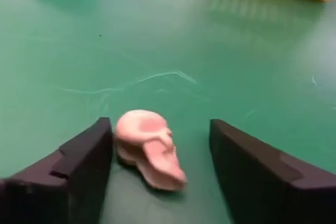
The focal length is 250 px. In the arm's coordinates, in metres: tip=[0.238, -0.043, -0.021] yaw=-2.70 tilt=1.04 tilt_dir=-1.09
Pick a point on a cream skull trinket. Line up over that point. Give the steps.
Cream skull trinket: at (148, 148)
Where the gripper would land: (162, 129)
Offset right in the picture ≈ -0.006 m
Offset up in the picture ≈ -0.016 m
Picture right, in the arm's axes = (cos(yaw), sin(yaw)) = (cos(-2.70), sin(-2.70)) = (-0.904, -0.427)
Picture up, in the arm's axes = (-sin(yaw), cos(yaw)) = (0.427, -0.904)
Move = offset right × picture right + offset up × picture up = -0.006 × (-0.904, -0.427) + (-0.016) × (0.427, -0.904) = (-0.001, 0.017) m
Goal = tip + move = (0.238, -0.043) + (-0.001, 0.017) = (0.237, -0.026) m
Distance to move = √((-0.001)² + 0.017²) = 0.017 m
Lined up before the move (within 0.02 m)? 0.017 < 0.02, so yes
